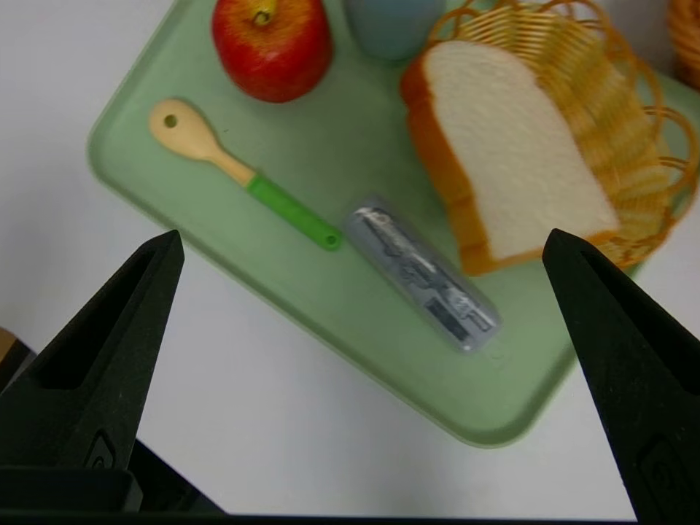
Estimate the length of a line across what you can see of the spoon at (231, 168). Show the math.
Real size ~ 16.8 cm
Edge pixels: (154, 107), (332, 249)
Size in the image = sqrt((332 - 154)**2 + (249 - 107)**2) = 228 px
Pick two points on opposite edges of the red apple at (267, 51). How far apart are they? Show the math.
Real size ~ 7.4 cm
Edge pixels: (217, 51), (332, 51)
Size in the image = 332 - 217 = 115 px
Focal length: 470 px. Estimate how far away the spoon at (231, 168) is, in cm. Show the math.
Depth = focal length * real size / size in the image = 470 * 16.8 / 228 = 34.6 cm
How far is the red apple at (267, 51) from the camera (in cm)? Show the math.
Depth = focal length * real size / size in the image = 470 * 7.4 / 115 = 30.2 cm
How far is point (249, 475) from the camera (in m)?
0.34
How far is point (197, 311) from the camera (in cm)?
35.1
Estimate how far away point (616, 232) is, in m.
0.26
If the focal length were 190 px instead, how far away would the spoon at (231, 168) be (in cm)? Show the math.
Depth = focal length * real size / size in the image = 190 * 16.8 / 228 = 14.0 cm
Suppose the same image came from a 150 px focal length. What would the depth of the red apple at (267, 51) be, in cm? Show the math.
Depth = focal length * real size / size in the image = 150 * 7.4 / 115 = 9.7 cm
